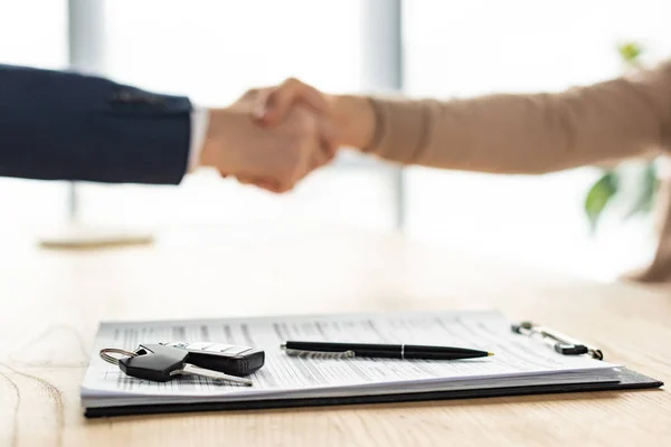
the black pen seen at x=379, y=350 camera range = 79.0 centimetres
the black clipboard seen at x=469, y=393 camera range = 72.8 centimetres
the keychain seen at x=188, y=361 camera range = 75.7 centimetres
the printed document seen at x=337, y=373 camera range = 75.4 centimetres
the key fob seen at x=223, y=357 camera range = 74.3 centimetres
the car key seen at x=163, y=364 camera range = 72.9 centimetres
the surface at x=11, y=120 depth (from camera) = 99.8 centimetres
